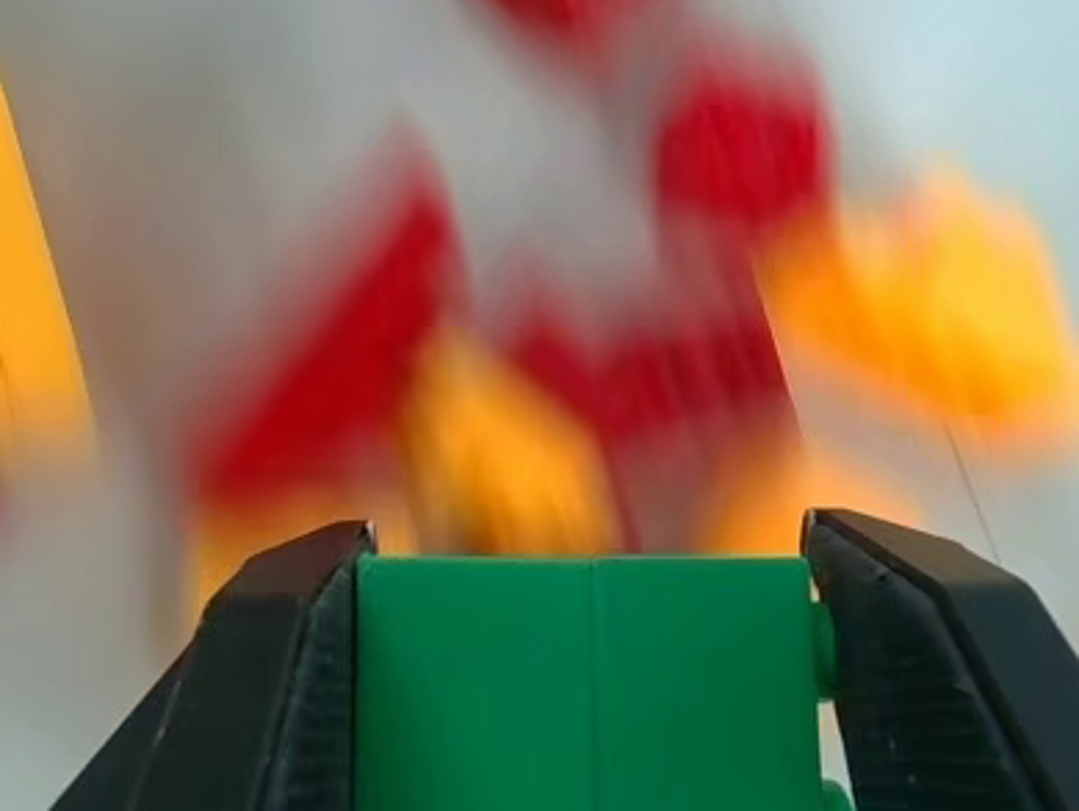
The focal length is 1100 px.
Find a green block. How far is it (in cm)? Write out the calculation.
Pixel: (587, 734)
Edges: (358, 763), (817, 763)
Span in pixels = 817 - 358 = 459 px
True span: about 3.8 cm
Distance from the camera = focal length * true span / span in pixels = 1100 * 3.8 / 459 = 9.1 cm
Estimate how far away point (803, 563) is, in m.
0.094
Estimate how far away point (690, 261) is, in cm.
19.7
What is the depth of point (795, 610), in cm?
9.3
